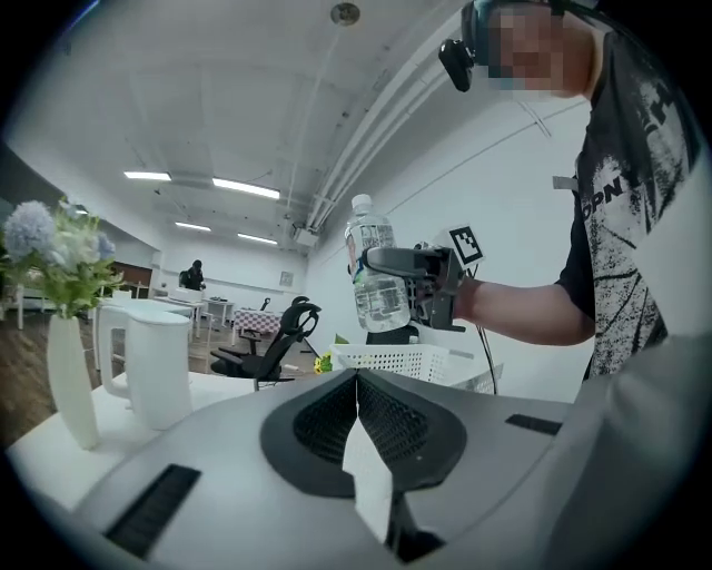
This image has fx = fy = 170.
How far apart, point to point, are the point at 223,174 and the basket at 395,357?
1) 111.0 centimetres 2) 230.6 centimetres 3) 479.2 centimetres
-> 3
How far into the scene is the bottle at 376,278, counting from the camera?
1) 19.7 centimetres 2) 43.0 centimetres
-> 1
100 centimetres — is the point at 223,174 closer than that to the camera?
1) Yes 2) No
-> 2
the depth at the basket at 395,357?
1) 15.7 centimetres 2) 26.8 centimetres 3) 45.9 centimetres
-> 3
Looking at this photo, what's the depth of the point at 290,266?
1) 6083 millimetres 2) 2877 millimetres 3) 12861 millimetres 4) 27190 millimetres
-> 1
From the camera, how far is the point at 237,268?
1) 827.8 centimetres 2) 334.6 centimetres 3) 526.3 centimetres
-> 3
